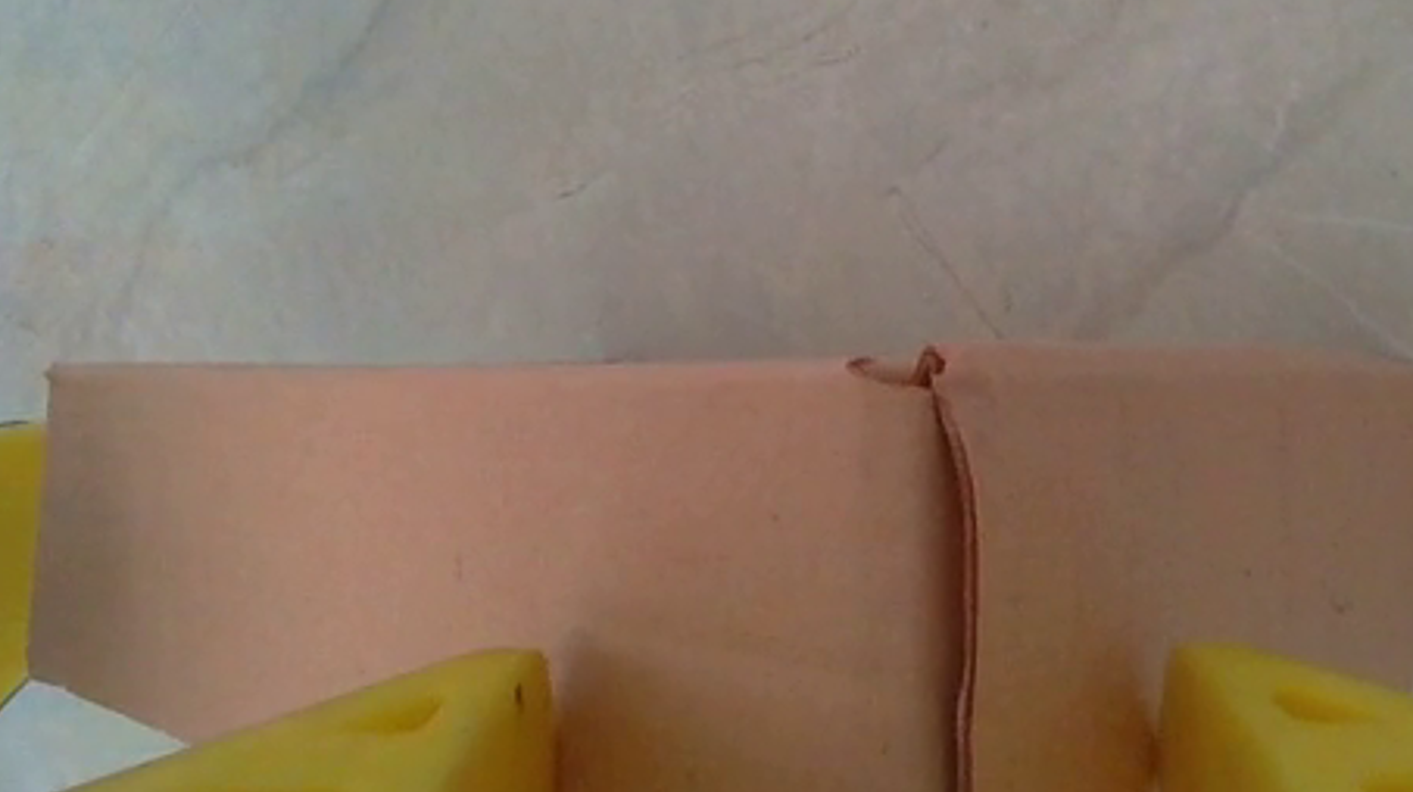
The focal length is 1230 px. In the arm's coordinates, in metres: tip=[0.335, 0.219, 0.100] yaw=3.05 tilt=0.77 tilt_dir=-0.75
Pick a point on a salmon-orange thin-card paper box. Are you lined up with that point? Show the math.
Salmon-orange thin-card paper box: pixel (856, 609)
Where the gripper would land, going straight down: (856, 709)
Gap right in the picture: about 0.009 m
Gap up in the picture: about 0.012 m
Picture right, in the arm's axes = (cos(yaw), sin(yaw)) = (cos(3.05), sin(3.05)) = (-0.996, 0.091)
Picture up, in the arm's axes = (-sin(yaw), cos(yaw)) = (-0.091, -0.996)
Move = gap right * picture right + gap up * picture up = 0.009 * (-0.996, 0.091) + 0.012 * (-0.091, -0.996) = (-0.010, -0.011) m
New position = tip + move = (0.335, 0.219) + (-0.010, -0.011) = (0.325, 0.208) m
Length of the move = sqrt((-0.010)^2 + (-0.011)^2) = 0.015 m
Lined up (within 0.02 m)? 0.015 < 0.02, so yes
